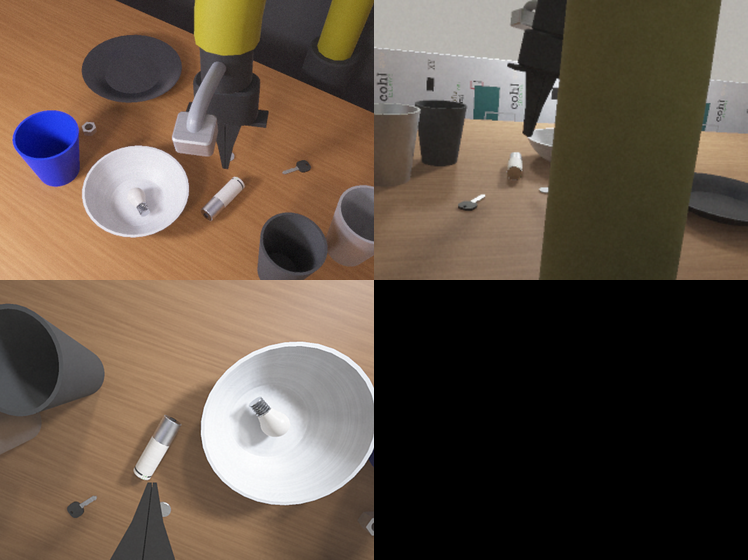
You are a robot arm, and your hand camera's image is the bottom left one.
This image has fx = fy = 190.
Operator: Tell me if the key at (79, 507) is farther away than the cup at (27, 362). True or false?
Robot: True.
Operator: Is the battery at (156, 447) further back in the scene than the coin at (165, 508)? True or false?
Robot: False.
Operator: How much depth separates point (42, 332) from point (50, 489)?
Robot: Roughly 3.1 in.
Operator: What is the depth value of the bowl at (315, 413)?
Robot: Roughly 7.8 in.
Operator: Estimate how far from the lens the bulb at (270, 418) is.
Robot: Roughly 7.1 in.
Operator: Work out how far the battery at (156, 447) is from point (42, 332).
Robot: Roughly 5.5 in.
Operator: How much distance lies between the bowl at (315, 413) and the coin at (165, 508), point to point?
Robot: Roughly 7.3 in.
